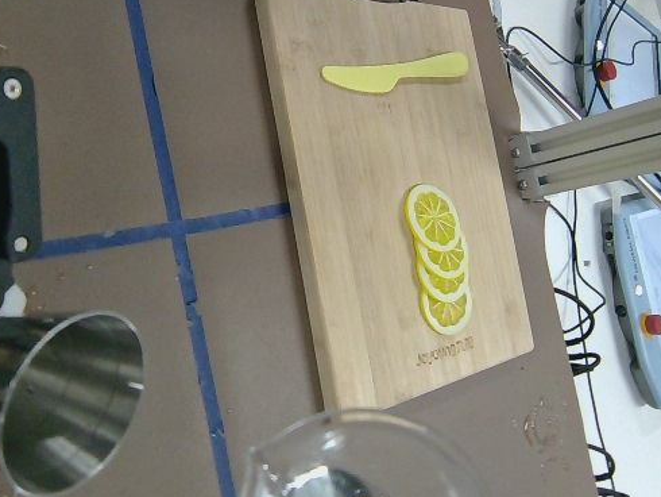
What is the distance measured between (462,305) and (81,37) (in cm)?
35.5

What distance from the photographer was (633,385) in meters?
0.920

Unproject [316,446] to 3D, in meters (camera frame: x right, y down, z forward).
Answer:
(-0.006, 0.085, 0.272)

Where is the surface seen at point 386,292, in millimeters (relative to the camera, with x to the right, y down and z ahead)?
(43, 34, 485)

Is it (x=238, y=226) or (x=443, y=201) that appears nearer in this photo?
(x=238, y=226)

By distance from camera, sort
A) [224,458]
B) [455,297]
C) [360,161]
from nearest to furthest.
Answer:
[224,458] < [360,161] < [455,297]

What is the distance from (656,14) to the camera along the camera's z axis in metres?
1.144

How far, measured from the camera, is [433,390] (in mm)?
528

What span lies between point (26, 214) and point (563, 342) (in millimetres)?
581

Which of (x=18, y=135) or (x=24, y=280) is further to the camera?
(x=24, y=280)

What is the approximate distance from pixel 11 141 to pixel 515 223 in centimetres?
52.1

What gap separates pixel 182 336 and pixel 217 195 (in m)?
0.098

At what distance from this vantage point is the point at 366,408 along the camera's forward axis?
1.506ft

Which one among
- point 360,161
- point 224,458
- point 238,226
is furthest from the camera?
point 360,161

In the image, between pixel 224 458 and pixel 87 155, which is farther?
pixel 224 458

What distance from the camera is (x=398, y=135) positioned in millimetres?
516

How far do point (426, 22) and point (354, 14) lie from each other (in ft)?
0.290

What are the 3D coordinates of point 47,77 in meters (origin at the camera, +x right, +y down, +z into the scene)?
(-0.169, -0.102, 0.361)

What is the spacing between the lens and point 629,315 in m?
0.898

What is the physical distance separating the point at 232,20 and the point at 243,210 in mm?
141

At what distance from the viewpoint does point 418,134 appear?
0.531 m

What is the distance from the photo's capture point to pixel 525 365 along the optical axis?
0.607 metres

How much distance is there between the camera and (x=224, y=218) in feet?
1.393
